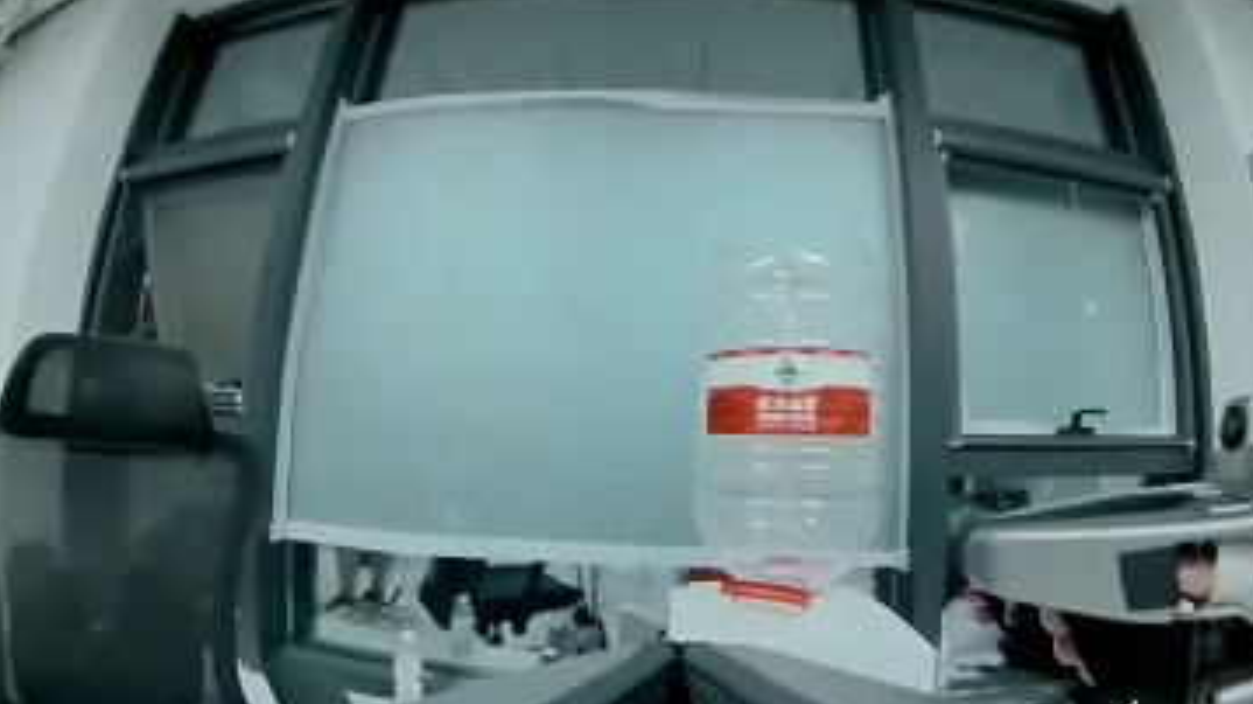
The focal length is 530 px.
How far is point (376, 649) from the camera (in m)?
1.250
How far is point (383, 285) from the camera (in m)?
1.266
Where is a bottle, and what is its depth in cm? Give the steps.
Location: (789, 478)
Edge pixels: (784, 597), (803, 251)
Apparent size = √((803 − 784)² + (597 − 251)²) = 347 px
Physical size ≈ 40.3 cm
Depth = focal length × physical size / apparent size = 530 × 40.3 / 347 = 61.6 cm
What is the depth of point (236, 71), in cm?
142.2
